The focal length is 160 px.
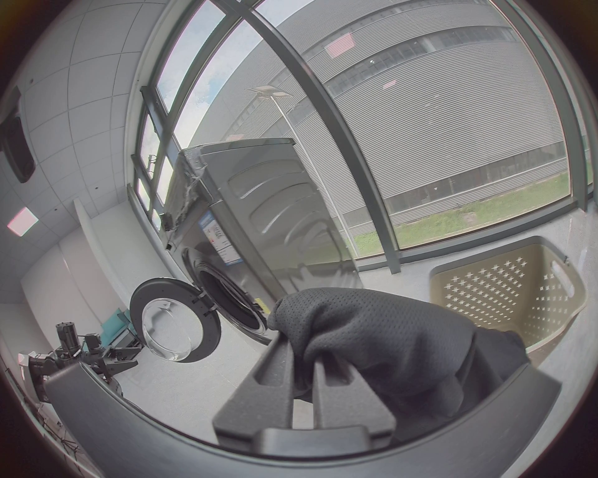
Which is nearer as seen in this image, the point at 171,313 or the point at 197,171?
the point at 197,171

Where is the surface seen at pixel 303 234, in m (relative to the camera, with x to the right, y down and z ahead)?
(0.013, -0.010, 0.431)

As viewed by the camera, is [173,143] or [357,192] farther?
[173,143]

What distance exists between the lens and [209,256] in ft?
1.193

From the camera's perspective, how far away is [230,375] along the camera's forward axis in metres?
0.718

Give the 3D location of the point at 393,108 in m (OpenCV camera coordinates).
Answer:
(0.465, -0.639, 0.589)

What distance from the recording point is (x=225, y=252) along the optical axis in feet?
1.007

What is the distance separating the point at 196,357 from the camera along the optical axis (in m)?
0.591

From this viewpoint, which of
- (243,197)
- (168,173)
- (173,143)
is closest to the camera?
(243,197)

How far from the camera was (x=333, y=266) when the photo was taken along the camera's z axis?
1.641ft

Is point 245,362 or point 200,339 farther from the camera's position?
point 245,362

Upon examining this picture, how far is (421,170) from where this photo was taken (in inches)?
26.50

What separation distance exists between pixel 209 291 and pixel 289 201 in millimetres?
496

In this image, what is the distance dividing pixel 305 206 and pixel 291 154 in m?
0.190

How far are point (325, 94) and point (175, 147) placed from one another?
1.720 meters

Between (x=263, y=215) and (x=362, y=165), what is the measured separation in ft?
1.941

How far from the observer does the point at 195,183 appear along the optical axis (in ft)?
0.801

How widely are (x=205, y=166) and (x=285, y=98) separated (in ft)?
2.801

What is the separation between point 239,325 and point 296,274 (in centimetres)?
49.7

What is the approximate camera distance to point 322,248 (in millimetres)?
481

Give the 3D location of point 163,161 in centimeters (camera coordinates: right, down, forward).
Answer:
(-180.1, -102.0, 164.1)

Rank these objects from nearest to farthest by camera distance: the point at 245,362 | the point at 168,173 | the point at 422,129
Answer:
the point at 422,129, the point at 245,362, the point at 168,173

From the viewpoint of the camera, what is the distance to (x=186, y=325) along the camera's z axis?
0.539m
